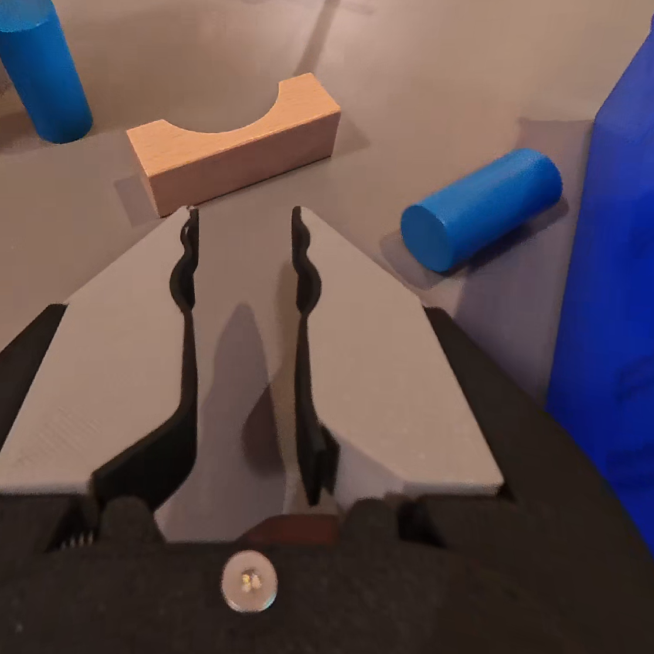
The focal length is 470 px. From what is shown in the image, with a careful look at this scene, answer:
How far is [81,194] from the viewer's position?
0.197 meters

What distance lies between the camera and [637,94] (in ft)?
0.661

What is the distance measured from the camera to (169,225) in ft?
0.367

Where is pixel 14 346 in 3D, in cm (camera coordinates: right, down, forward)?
(-5.6, 0.3, 7.7)

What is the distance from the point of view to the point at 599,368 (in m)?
0.155

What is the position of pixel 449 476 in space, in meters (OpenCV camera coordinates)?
(0.015, 0.019, 0.072)

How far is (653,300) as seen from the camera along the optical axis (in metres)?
0.134

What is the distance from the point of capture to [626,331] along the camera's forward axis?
0.143 meters

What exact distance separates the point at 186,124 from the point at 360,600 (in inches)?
8.99

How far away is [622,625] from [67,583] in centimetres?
5.9

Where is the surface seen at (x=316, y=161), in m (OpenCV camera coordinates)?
(-0.007, -0.083, 0.224)

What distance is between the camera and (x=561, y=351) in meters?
0.194

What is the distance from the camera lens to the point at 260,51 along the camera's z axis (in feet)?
0.826

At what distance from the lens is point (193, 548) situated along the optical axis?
5.6cm
